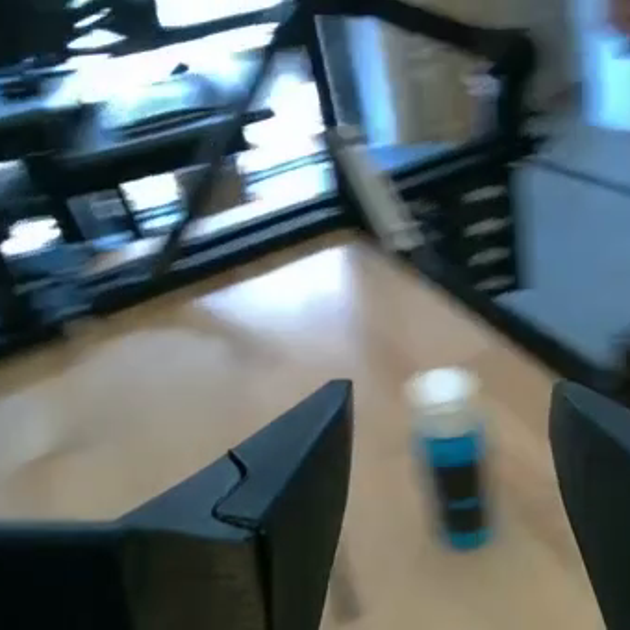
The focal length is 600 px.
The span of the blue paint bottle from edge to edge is 0.03 m.
